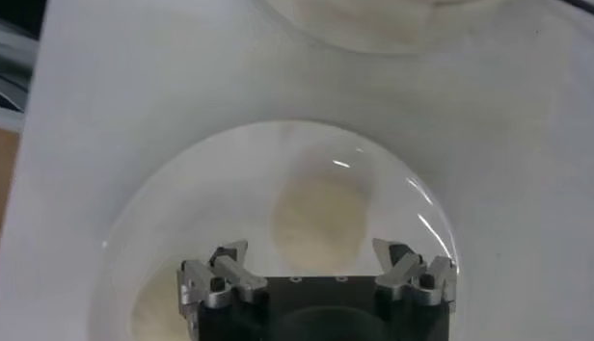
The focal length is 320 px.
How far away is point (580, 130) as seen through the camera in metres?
0.325

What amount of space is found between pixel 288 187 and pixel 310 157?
0.032m

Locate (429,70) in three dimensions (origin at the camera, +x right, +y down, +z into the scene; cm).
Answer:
(12.6, -9.5, 30.2)

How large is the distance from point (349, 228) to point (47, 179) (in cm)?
25.4

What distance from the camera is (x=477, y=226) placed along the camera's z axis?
1.013 feet

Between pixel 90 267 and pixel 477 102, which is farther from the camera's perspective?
pixel 477 102

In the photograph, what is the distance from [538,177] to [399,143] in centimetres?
15.3

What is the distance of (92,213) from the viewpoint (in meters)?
0.260

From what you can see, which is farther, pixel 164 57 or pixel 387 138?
pixel 387 138

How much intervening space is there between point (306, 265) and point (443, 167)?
16.0cm

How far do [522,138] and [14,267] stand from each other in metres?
0.470

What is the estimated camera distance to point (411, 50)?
0.298 m

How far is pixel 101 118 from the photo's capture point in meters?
0.262

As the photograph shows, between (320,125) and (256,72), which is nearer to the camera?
(320,125)

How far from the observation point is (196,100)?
0.893 ft

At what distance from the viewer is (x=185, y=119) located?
0.889 feet

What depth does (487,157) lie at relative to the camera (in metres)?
0.311

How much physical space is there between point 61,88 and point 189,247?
16.7cm

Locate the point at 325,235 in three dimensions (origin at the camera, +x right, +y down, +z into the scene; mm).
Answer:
(25, 57, 278)

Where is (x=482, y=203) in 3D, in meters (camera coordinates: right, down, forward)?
(0.182, 0.033, 0.310)

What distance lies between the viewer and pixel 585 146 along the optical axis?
32.6 cm
